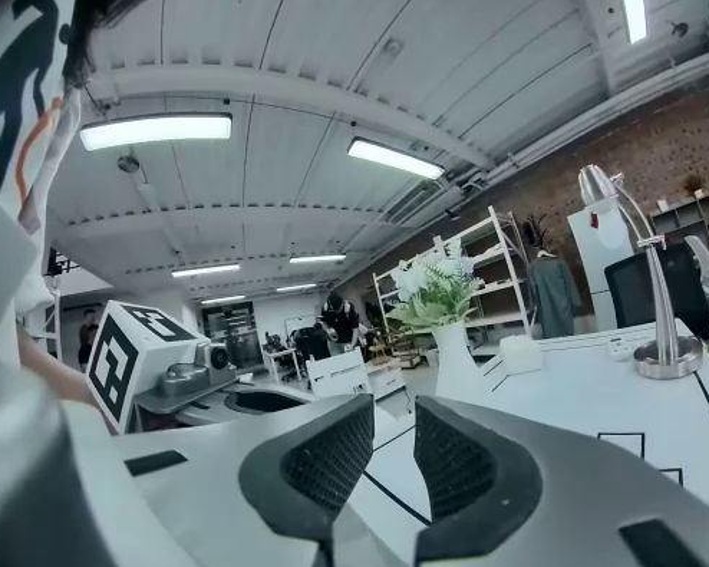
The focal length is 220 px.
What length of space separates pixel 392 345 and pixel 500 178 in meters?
3.456

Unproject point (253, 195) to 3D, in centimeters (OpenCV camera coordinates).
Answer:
(-134.7, -113.2, 270.6)

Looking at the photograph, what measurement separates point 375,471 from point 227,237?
4.076 meters

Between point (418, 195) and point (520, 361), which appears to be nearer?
point (520, 361)

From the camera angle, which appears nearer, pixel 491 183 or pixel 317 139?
pixel 317 139

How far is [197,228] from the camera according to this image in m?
3.025

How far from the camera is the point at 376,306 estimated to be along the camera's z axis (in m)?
5.121

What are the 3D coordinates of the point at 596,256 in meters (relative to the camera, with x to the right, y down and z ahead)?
(2.244, -0.284, 1.280)

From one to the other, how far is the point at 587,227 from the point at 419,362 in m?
3.184

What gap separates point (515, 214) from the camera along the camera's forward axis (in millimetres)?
2454

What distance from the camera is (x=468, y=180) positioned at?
2663 millimetres

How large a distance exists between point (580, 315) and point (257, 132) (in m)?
4.084

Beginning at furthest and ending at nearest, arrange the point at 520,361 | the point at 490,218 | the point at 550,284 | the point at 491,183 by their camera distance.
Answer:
the point at 491,183, the point at 490,218, the point at 550,284, the point at 520,361

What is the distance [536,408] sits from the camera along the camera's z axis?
27.5cm

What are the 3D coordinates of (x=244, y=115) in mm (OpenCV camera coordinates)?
(-988, -1412, 1550)

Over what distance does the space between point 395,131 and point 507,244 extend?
1.864 metres

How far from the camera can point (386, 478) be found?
255 mm

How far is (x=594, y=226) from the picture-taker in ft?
4.127

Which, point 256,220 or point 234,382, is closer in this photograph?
point 234,382

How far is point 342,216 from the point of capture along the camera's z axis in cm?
359.0

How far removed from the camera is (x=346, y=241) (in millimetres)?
4881

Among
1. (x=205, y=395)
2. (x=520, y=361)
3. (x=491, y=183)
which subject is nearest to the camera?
(x=205, y=395)

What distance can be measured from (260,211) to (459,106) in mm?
2820
